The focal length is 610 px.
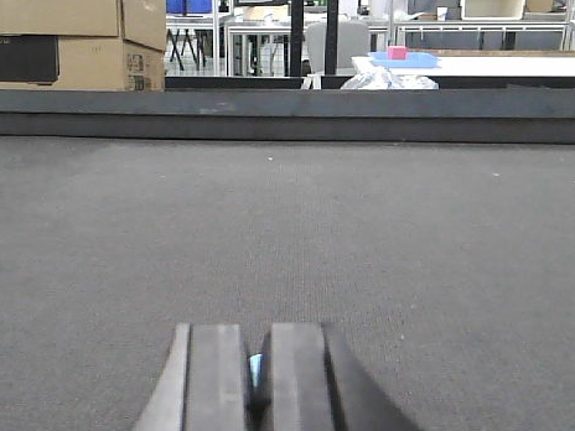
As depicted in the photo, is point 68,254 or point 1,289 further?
point 68,254

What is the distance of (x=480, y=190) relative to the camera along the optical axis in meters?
0.74

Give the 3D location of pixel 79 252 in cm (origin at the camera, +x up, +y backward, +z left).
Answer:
(-3.4, -56.1, 19.3)

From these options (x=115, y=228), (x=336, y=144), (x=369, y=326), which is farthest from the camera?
(x=336, y=144)

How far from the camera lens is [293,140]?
3.164ft

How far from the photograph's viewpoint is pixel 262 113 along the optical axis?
3.127ft

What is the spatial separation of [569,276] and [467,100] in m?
0.47

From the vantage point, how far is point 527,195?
72.6 centimetres

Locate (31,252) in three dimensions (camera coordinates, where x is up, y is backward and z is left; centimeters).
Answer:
(-3.4, -56.0, 23.7)

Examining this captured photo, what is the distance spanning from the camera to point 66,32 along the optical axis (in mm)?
953

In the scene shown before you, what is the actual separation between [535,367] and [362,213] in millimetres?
289

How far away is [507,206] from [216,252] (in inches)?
13.13

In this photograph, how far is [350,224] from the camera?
2.080 feet

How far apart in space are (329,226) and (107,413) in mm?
334

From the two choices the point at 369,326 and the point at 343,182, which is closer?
the point at 369,326

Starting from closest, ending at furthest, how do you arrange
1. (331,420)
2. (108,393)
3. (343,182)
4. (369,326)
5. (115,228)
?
(331,420), (108,393), (369,326), (115,228), (343,182)

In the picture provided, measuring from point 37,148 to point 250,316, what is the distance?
611mm

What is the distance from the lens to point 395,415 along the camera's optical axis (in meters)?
0.09

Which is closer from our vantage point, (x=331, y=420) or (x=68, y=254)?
(x=331, y=420)

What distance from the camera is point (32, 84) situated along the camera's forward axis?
0.98 meters

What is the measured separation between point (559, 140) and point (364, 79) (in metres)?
0.75

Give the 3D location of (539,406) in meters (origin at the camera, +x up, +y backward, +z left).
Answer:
(-0.110, -0.365, -0.144)

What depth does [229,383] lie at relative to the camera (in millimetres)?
97
